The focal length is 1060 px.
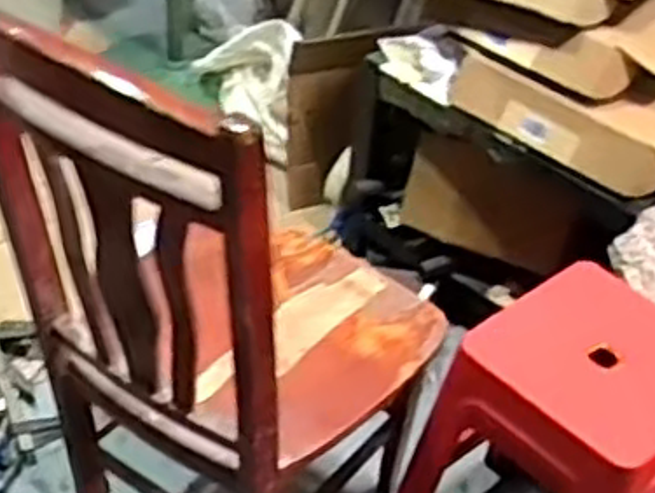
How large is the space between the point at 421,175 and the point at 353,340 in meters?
0.609

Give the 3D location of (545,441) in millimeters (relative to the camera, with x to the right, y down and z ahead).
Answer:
(253, 227, 1225)

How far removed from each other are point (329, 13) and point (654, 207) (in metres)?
0.999

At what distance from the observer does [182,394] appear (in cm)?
116.3

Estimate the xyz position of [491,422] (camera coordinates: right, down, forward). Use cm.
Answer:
(19.9, 21.3, 127.7)

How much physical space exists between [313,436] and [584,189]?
2.299ft

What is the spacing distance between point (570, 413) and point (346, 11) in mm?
1200

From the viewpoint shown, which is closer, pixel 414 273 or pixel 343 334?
pixel 343 334

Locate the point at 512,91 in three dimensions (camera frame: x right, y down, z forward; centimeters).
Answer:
(29.1, -24.1, 170.3)

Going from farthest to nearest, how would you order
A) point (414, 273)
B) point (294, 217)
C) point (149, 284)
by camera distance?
point (294, 217) → point (414, 273) → point (149, 284)

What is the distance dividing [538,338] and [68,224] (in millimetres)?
602

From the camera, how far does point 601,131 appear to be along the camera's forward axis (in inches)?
63.86

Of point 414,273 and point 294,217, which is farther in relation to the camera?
point 294,217

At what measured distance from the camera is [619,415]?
1.312 metres

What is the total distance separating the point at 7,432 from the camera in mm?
1709

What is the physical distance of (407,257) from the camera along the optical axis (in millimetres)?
2050

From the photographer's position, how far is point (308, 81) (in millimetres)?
2038

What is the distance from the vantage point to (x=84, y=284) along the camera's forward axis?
115.9 centimetres

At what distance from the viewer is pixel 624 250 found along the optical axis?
1492 mm

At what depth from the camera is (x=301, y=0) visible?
2.455m

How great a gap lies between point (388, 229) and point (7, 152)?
41.77 inches

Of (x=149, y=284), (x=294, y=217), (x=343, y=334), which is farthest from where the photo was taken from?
(x=294, y=217)
